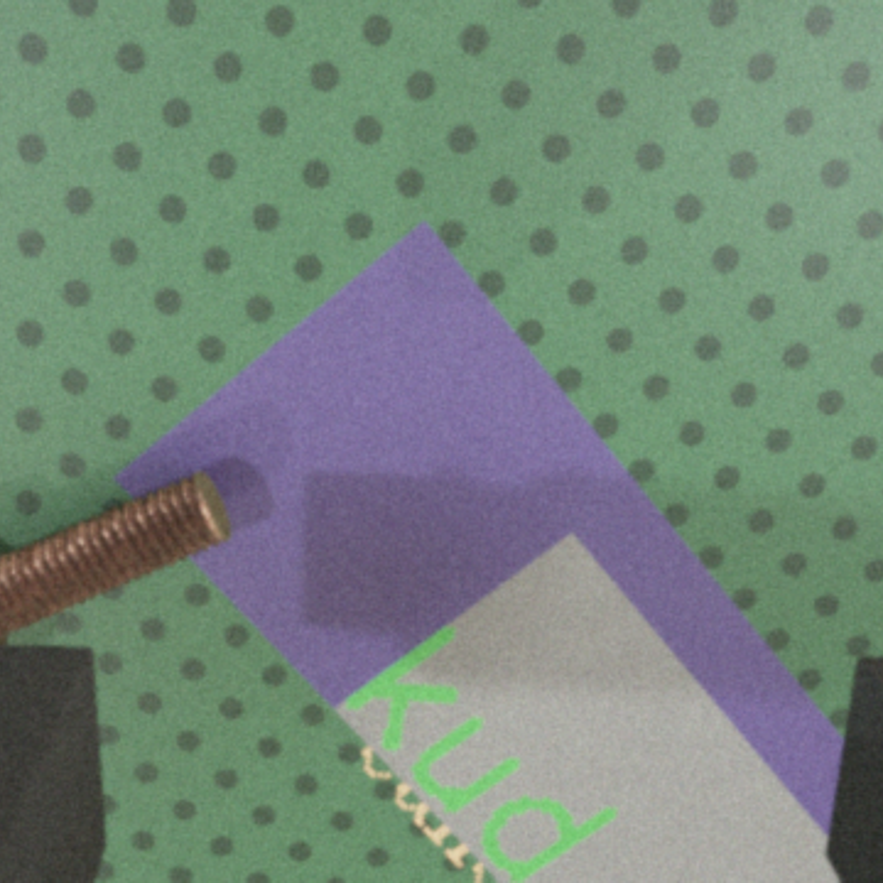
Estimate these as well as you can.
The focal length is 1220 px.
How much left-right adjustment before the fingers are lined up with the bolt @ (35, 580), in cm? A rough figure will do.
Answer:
From here, 5 cm left.
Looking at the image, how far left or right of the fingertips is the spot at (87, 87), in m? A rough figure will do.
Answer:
Roughly 0.04 m left for the spot at (87, 87).
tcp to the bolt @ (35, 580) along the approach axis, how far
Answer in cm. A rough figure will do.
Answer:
About 4 cm, forward only.
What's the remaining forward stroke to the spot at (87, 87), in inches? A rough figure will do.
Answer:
Looks like 2 in.
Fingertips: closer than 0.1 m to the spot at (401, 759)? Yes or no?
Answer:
yes
